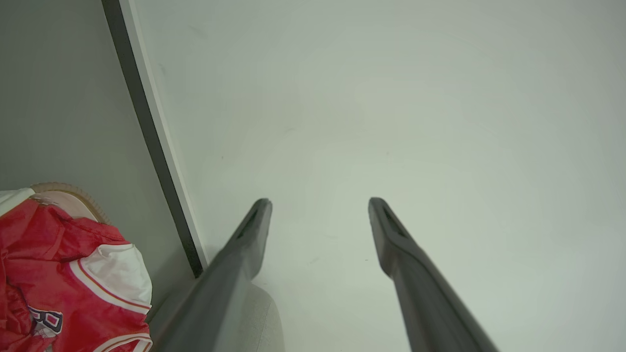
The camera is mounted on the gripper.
When you look at this photo, can you tell me which of the two, the spot at (84,287) or the spot at (343,147), is positioned farther away from the camera that took it?
(a) the spot at (84,287) (b) the spot at (343,147)
-> (b) the spot at (343,147)
As seen in the photo, which lies farther from the camera: the spot at (68,142) or the spot at (521,280)?
(a) the spot at (68,142) (b) the spot at (521,280)
-> (b) the spot at (521,280)
Which has the lower depth value, the spot at (483,83) or the spot at (174,139)?
(a) the spot at (483,83) (b) the spot at (174,139)
-> (a) the spot at (483,83)
